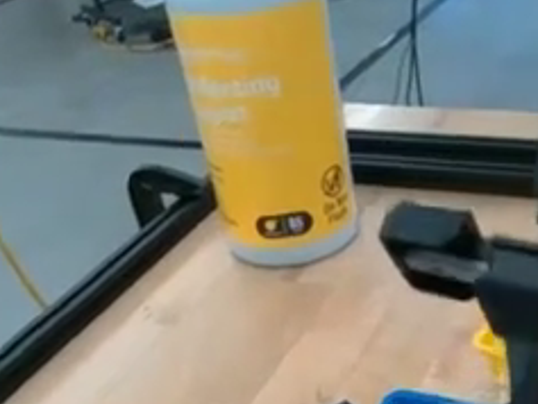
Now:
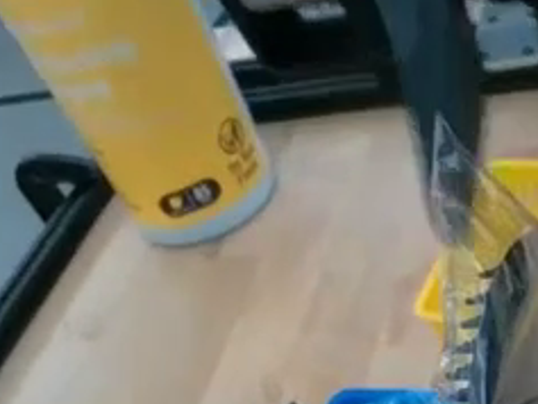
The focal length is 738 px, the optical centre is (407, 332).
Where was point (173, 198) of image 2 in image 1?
[269, 221]
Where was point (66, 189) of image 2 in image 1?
[169, 200]
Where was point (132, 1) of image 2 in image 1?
[289, 49]
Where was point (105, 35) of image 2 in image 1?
[259, 71]
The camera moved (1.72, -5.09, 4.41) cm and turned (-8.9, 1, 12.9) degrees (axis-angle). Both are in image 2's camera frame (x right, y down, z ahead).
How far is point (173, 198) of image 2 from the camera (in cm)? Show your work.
In image 1: (269, 221)
Lens distortion: small
Without the rotation = (269, 221) rotated by (8.9, -1, -12.9) degrees = (216, 137)
Shift in y = 137 − 198 = -61 px
Pixels from centre = 137 − 332 = -195 px
Depth = (focal length × move down − pixels from centre × move ahead) / shift = (738 × (-5.09) − (-195) × 4.41) / (-61) = (-3756.42 − (-859.95)) / (-61) = -2896.47 / (-61) = 47.5 cm
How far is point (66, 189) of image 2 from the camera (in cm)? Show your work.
In image 1: (169, 200)
Lens distortion: small
Without the rotation = (169, 200) rotated by (8.9, -1, -12.9) degrees = (108, 139)
Shift in y = 139 − 189 = -50 px
Pixels from centre = 139 − 332 = -193 px
Depth = (focal length × move down − pixels from centre × move ahead) / shift = (738 × (-5.09) − (-193) × 4.41) / (-50) = (-3756.42 − (-851.13)) / (-50) = -2905.29 / (-50) = 58.1 cm
